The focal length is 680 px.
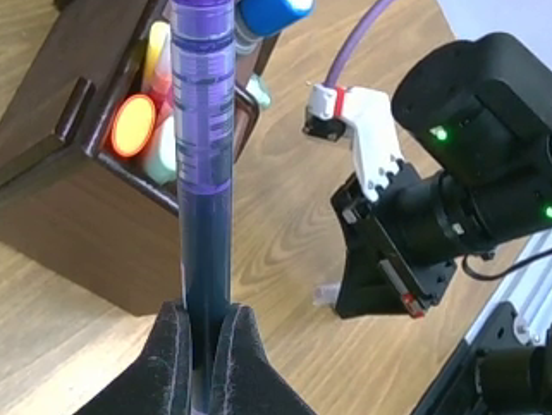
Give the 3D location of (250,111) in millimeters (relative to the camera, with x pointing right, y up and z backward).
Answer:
(-13, 48, -342)

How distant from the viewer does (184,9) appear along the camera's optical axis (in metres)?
0.10

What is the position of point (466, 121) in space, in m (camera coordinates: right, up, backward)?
(0.098, 0.044, -0.355)

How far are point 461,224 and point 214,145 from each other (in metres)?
0.33

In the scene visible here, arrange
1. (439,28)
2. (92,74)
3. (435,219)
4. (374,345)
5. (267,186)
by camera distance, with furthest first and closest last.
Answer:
(439,28)
(374,345)
(267,186)
(435,219)
(92,74)

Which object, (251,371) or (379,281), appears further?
(379,281)

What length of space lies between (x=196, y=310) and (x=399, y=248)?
322 mm

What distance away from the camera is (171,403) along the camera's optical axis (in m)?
0.09

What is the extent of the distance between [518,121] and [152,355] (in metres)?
0.29

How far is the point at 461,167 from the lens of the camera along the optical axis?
1.241ft

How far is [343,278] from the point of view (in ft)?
1.65

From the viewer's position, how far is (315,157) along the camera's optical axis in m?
0.57

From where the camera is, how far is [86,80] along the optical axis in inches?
10.82

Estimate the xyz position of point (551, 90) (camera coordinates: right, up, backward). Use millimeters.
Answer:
(144, 61, -361)

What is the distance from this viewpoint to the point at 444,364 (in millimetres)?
626

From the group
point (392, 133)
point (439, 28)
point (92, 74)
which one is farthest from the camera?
point (439, 28)

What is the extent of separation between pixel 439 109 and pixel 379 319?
266 millimetres

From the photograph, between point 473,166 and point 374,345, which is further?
point 374,345

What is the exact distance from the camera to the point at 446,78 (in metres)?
0.36

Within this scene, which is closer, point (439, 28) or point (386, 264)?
point (386, 264)

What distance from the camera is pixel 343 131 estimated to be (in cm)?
44.4

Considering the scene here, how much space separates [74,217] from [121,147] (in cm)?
6.5

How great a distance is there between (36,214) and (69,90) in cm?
8.0
